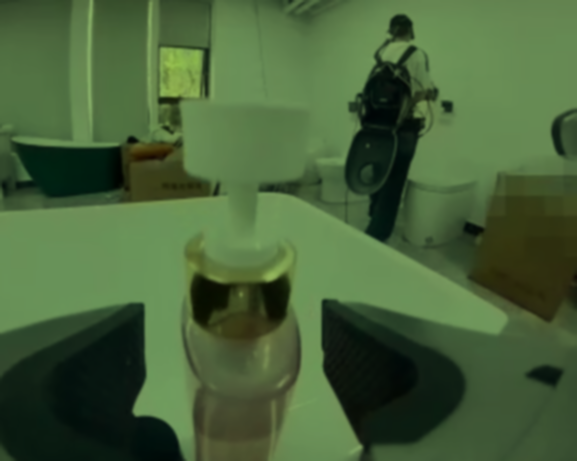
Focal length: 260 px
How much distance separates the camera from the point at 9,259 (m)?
0.34

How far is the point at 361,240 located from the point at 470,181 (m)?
1.78

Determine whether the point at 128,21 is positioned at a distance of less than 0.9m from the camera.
no

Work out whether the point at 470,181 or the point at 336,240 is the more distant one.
point at 470,181

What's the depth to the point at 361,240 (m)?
0.61

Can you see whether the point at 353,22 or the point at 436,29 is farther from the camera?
point at 353,22

